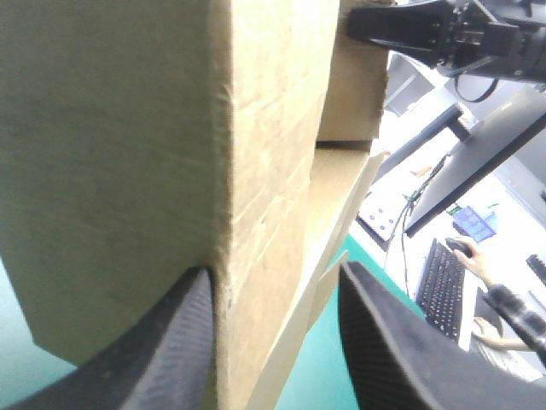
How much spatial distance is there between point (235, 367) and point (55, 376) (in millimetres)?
318

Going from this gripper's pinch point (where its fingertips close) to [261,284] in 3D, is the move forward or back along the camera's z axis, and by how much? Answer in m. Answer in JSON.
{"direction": "forward", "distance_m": 0.031}

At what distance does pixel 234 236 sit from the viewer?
0.114 m

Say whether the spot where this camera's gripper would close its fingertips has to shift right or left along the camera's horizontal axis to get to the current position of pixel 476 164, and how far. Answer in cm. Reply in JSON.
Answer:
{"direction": "right", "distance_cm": 40.3}

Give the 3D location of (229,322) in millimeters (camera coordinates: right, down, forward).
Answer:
(-12, 41, 127)

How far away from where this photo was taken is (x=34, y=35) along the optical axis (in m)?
0.105

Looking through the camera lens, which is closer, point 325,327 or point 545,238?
point 325,327

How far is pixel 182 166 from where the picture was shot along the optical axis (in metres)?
0.106

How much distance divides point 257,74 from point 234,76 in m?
0.013

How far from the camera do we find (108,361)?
0.073 m

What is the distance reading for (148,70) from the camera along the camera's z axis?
0.317ft

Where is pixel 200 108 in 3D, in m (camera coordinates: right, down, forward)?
(-0.016, -0.017, 0.096)

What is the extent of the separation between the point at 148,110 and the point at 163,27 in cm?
2.0

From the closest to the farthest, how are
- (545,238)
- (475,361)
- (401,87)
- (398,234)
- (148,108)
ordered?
1. (475,361)
2. (148,108)
3. (398,234)
4. (545,238)
5. (401,87)

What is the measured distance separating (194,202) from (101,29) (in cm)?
4.6

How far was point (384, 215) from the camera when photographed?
1.121 meters

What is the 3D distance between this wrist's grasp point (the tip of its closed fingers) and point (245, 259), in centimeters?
1.4

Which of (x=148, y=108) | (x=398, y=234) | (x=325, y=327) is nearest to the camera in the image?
(x=148, y=108)

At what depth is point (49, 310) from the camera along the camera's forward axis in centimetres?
17.0

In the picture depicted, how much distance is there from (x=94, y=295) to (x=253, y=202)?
7.3 centimetres

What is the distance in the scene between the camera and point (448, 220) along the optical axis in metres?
1.651

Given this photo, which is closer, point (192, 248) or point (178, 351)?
point (178, 351)

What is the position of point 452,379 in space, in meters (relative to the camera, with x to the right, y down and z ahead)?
(0.028, 0.030, 0.064)

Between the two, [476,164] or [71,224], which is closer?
[71,224]

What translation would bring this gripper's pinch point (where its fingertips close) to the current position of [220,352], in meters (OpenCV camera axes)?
(-0.017, 0.021, 0.011)

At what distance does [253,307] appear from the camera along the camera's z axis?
0.148m
